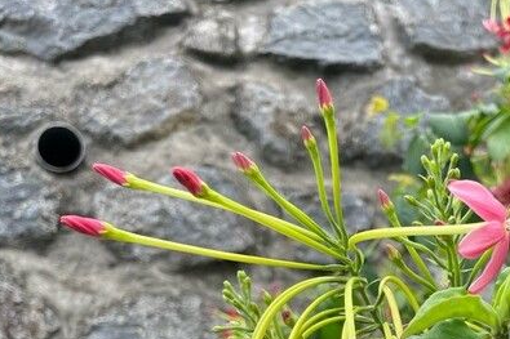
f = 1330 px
- Need to know the nearer one: point (x=447, y=317) or point (x=437, y=191).
- point (x=447, y=317)
- Could you work out the distance between the long flower tube near (x=176, y=246) and point (x=340, y=248)? Write numbers in words.
- forty-eight millimetres
- Tell me the distance from the viewpoint to the long flower tube near (x=176, y=246). Write numbers in words.
- three hundred sixty-three millimetres
- Point (x=453, y=299) to point (x=437, y=191), how far? Write numbers in words.
- sixty-nine millimetres
- depth from camera for point (x=340, y=248)
Write numbers in words.
- three hundred eighty millimetres
- what is distance of point (x=453, y=299) to the camera
Write numbers in words.
- three hundred forty-eight millimetres
